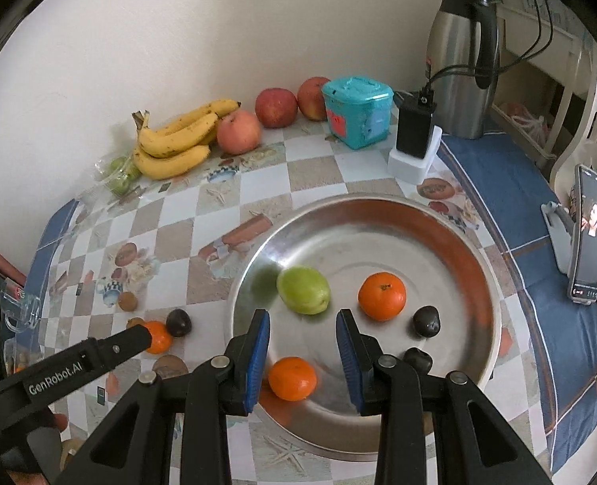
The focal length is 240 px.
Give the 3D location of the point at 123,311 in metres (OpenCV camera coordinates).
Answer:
(-0.228, 0.086, 0.247)

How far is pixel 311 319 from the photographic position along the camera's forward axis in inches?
8.29

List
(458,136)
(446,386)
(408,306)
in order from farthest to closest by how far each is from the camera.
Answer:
1. (458,136)
2. (408,306)
3. (446,386)

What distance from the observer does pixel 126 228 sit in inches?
13.14

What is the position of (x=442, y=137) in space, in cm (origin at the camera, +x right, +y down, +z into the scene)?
(23.0, -17.2, 31.6)

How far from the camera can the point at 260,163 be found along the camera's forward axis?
1.114 ft

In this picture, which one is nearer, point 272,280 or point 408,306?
point 408,306

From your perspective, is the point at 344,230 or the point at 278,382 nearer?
the point at 278,382

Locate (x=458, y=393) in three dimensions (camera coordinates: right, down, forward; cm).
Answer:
(5.1, 4.7, 5.3)

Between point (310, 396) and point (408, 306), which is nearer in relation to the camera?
point (310, 396)

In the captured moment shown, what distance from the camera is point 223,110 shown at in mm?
356

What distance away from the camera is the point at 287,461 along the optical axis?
14.3cm

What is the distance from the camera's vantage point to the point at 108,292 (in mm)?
274

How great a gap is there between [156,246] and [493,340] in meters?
0.395

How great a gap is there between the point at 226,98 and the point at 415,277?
45.1cm

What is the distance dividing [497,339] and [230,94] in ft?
1.770

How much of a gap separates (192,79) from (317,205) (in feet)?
1.244

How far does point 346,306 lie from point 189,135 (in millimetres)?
342

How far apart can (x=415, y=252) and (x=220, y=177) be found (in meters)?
0.283

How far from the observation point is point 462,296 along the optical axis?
0.183 metres

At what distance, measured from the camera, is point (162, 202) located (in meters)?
0.342

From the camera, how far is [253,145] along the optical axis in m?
0.352

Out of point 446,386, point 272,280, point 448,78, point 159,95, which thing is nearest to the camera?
point 446,386
